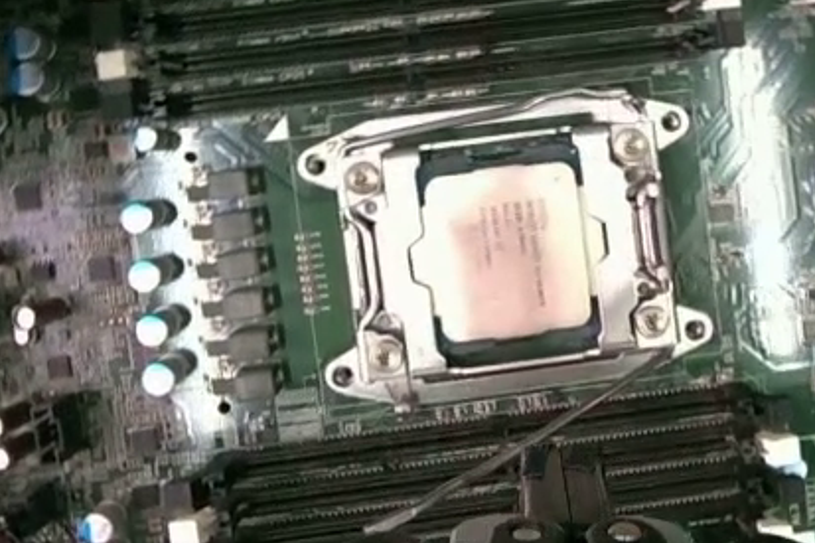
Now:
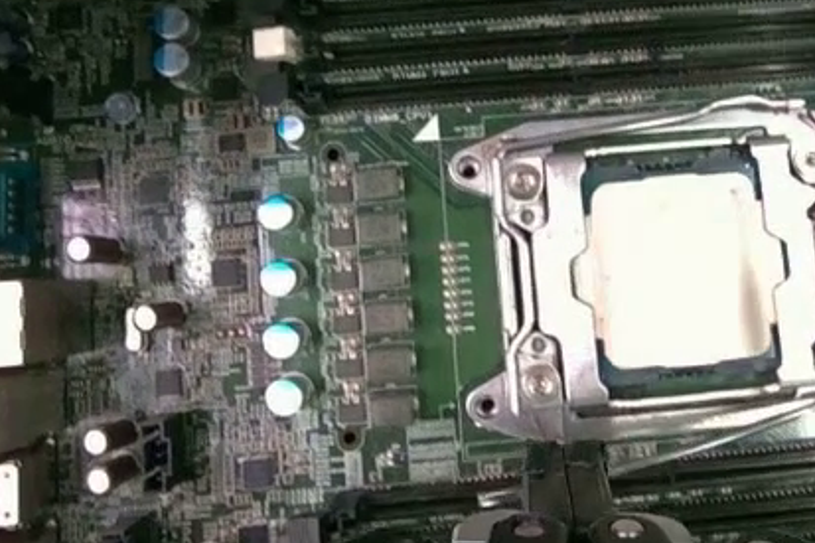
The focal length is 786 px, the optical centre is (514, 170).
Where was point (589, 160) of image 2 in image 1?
[423, 154]
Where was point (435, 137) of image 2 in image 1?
[284, 136]
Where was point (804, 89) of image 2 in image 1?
[630, 76]
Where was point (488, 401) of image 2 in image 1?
[346, 371]
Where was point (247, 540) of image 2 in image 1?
[140, 497]
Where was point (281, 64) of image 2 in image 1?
[130, 80]
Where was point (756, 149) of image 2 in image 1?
[578, 138]
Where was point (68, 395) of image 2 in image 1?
out of view
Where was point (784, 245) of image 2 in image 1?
[604, 226]
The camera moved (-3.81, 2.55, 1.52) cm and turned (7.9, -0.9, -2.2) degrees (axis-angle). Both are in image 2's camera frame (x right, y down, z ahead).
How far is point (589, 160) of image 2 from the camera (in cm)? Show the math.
In image 1: (423, 154)
Lens distortion: small
Corrected for the turn = (423, 154) rotated by (-7.9, 0.9, 2.2) degrees = (434, 259)
Parallax in x = 434 − 589 = -155 px
Pixels from centre = 434 − 514 = -80 px
Depth = (focal length × move right − pixels from centre × move ahead) ÷ parallax = (786 × (-3.81) − (-80) × 1.52) ÷ (-155) = (-2994.66 − (-121.6)) ÷ (-155) = -2873.06 ÷ (-155) = 18.5 cm
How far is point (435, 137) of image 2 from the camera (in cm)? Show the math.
In image 1: (284, 136)
Lens distortion: small
Corrected for the turn = (284, 136) rotated by (-7.9, 0.9, 2.2) degrees = (296, 236)
Parallax in x = 296 − 435 = -139 px
Pixels from centre = 296 − 514 = -218 px
Depth = (focal length × move right − pixels from centre × move ahead) ÷ parallax = (786 × (-3.81) − (-218) × 1.52) ÷ (-139) = (-2994.66 − (-331.36)) ÷ (-139) = -2663.3 ÷ (-139) = 19.2 cm
